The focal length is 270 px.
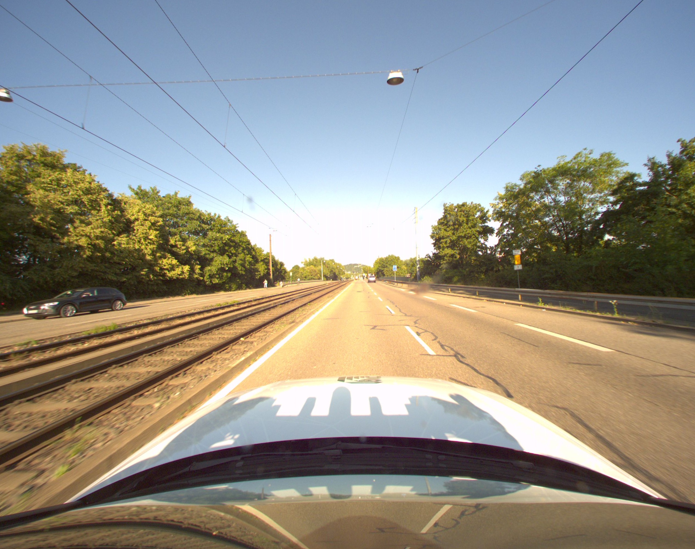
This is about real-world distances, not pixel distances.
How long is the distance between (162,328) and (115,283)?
862 inches

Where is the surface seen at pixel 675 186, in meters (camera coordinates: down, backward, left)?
(-4.61, -13.50, -17.32)

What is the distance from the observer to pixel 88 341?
7595 mm

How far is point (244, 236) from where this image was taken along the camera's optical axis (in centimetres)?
5318

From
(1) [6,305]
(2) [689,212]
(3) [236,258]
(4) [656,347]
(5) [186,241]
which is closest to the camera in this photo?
(4) [656,347]

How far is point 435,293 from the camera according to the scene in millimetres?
22513

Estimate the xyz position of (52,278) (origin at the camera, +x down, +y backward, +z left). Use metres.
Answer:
(0.27, -19.83, 21.12)

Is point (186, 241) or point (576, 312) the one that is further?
point (186, 241)

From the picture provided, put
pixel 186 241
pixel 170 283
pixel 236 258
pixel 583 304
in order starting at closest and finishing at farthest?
pixel 583 304
pixel 170 283
pixel 186 241
pixel 236 258

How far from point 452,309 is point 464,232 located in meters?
21.4

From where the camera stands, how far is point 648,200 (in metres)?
14.1

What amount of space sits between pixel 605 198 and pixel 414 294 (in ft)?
54.6

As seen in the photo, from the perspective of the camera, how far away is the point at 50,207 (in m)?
20.6

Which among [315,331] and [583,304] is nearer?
[315,331]

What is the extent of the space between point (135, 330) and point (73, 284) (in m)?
19.2

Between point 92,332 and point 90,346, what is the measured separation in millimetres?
3051

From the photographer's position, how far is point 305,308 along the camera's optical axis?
43.6 feet

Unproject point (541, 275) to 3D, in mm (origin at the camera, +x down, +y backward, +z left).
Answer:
(65, -16222, -12157)

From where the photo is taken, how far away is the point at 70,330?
9792 millimetres

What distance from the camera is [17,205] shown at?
2189 cm

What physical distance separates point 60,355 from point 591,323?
13.3 meters

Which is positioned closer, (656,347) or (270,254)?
(656,347)

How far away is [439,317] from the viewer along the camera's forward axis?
31.5 feet
